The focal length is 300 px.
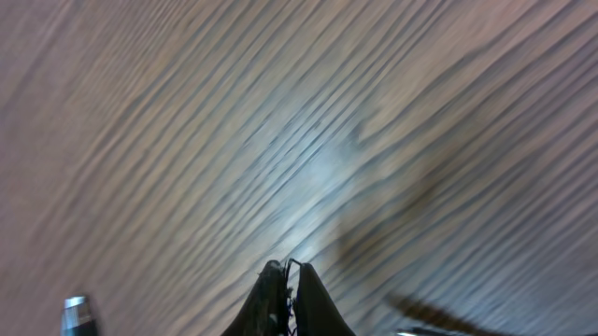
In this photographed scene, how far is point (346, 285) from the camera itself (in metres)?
0.162

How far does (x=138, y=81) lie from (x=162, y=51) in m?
0.025

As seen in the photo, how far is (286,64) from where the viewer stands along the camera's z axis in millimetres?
170

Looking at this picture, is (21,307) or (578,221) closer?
(578,221)

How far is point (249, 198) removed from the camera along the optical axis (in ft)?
0.575

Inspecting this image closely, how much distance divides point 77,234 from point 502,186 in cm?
26.0

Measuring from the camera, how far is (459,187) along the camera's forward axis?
0.486ft

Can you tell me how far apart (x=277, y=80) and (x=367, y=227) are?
9.4 centimetres

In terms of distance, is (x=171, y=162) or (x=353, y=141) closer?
(x=353, y=141)

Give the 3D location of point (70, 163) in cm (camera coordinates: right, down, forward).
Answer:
(-15.6, -0.2, 20.8)

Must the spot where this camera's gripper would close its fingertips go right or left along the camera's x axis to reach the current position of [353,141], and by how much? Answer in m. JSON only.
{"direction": "right", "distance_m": 0.031}

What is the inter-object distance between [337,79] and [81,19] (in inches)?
7.18

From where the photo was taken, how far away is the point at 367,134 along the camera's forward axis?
0.159m

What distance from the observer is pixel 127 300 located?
19.6 centimetres

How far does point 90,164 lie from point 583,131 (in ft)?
0.912

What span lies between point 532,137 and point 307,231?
11.8 centimetres

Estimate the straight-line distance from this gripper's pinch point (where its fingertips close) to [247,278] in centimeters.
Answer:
9.1

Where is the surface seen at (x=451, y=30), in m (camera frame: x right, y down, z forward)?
(0.077, -0.068, 0.149)

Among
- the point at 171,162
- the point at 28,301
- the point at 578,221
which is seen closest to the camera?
the point at 578,221

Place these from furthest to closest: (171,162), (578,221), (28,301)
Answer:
(28,301), (171,162), (578,221)

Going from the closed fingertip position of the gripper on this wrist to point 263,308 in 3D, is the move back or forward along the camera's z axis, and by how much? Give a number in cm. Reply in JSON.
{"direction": "back", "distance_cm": 3.0}

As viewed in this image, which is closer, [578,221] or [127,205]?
[578,221]

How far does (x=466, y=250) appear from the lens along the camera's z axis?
14.7cm

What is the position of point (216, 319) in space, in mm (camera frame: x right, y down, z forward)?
(-48, 92, 181)

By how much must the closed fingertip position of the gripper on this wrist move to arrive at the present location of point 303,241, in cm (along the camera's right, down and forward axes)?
(0.4, 0.6, 7.3)

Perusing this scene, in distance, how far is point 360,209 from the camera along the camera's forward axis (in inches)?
6.30

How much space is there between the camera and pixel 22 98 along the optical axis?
0.218m
